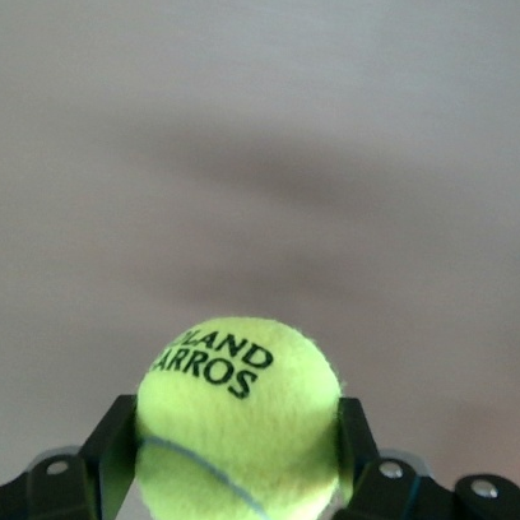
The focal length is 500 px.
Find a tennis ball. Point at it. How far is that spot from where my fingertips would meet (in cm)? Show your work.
Where the fingertips would meet: at (242, 421), depth: about 16.4 cm
Tennis ball: at (238, 399), depth: about 12.5 cm
Ahead = object depth - fingertip depth = 12.5 - 16.4 = -3.9 cm
Right of the fingertips: about 0.2 cm
Down from the fingertips: about -2.0 cm
Distance = sqrt(ahead^2 + right^2 + down^2) = sqrt((-3.9)^2 + 0.2^2 + (-2.0)^2) = 4.4 cm
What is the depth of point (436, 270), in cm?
37.7
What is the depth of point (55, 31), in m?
0.336
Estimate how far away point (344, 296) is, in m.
0.386
